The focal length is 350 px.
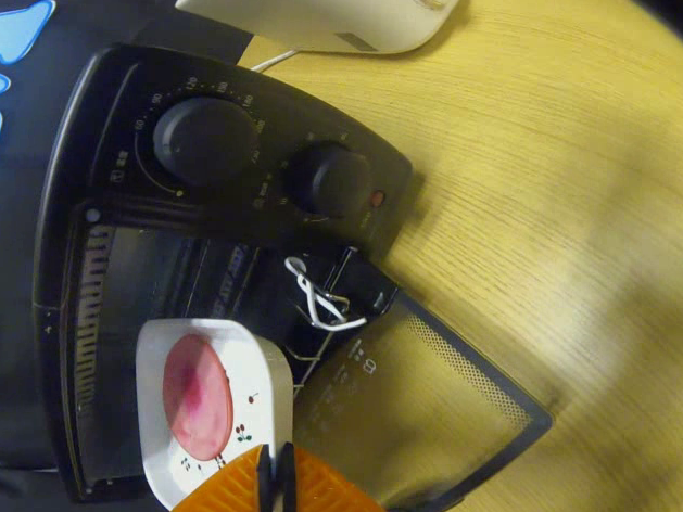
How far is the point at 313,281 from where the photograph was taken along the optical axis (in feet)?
0.60

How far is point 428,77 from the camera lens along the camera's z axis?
229 mm

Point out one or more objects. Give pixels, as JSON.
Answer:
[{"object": "food", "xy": [198, 394]}, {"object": "toaster oven", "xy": [126, 234]}, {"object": "white square plate", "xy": [261, 374]}, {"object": "pale wood-grain table", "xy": [592, 234]}]

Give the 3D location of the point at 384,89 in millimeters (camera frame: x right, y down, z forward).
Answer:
(41, -160, 258)

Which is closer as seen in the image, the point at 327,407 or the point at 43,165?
the point at 327,407

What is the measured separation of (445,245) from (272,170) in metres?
0.11

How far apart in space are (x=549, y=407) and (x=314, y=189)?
0.526 feet

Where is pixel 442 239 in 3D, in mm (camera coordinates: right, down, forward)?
(60, -13, 202)

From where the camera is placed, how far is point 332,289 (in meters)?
0.19

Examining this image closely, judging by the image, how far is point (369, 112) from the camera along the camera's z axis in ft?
0.87

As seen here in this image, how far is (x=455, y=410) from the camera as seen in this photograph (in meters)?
0.16

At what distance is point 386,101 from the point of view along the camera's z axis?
25.4 centimetres

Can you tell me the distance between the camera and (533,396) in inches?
5.47

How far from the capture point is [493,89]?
189mm

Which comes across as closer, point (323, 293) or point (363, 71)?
point (323, 293)

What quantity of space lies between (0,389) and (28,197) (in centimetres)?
44.9

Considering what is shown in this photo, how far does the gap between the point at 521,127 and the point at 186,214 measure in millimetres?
189

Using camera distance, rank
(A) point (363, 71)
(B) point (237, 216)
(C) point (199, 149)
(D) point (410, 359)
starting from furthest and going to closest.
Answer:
(A) point (363, 71) > (D) point (410, 359) > (B) point (237, 216) > (C) point (199, 149)
